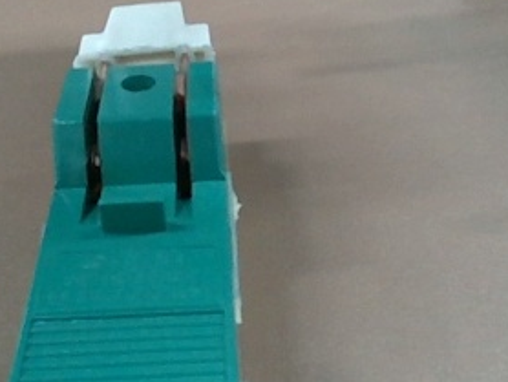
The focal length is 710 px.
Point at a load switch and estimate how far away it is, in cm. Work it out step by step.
Location: (139, 298)
Edges: (35, 266), (236, 259)
Apparent size = √((236 - 35)² + (266 - 259)²) = 201 px
Physical size ≈ 4.3 cm
Distance = focal length · physical size / apparent size = 710 · 4.3 / 201 = 15.2 cm
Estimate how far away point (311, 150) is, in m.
0.24
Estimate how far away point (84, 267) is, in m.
0.15
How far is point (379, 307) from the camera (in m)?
0.18
